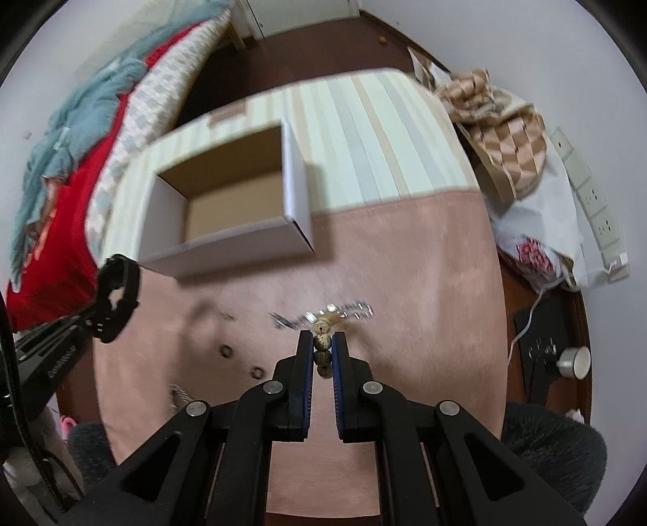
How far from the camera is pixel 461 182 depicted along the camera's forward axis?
9.17 inches

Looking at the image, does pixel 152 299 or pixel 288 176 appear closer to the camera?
pixel 288 176

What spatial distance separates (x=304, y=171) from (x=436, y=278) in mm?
181

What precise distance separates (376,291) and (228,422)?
18.2 cm

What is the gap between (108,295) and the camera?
0.546ft

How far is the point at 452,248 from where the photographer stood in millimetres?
218

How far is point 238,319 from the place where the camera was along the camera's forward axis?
9.54 inches

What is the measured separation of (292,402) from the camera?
0.229ft

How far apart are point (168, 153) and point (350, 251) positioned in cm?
38.7

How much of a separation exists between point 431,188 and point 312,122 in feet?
0.605

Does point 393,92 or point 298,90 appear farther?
point 298,90

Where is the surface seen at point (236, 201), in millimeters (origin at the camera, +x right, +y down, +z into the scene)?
(-104, -89, 281)

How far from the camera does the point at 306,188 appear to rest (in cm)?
25.7

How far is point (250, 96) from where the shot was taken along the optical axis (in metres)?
1.063

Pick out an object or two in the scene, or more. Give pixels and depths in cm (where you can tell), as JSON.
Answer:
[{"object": "tan wooden bead bracelet", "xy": [322, 342]}, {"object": "pink suede-like bench", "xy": [404, 283], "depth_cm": 22.0}]

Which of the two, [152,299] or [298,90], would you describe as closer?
[152,299]

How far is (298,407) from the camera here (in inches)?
2.67

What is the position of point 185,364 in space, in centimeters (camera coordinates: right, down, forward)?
(-15.6, 10.3, 24.1)
